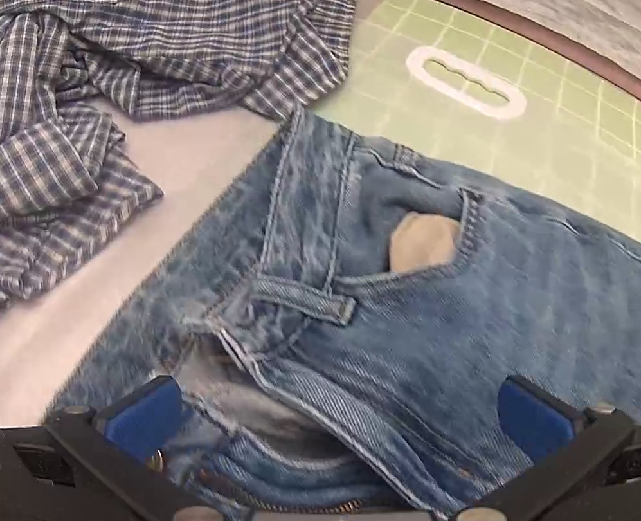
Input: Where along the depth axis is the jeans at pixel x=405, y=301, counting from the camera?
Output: 20.5 centimeters
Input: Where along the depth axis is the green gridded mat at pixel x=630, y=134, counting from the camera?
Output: 34.4 centimeters
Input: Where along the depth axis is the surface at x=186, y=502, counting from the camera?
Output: 6.5 centimeters
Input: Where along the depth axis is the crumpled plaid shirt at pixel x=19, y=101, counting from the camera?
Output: 24.2 centimeters
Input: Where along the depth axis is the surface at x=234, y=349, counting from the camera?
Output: 18.3 centimeters
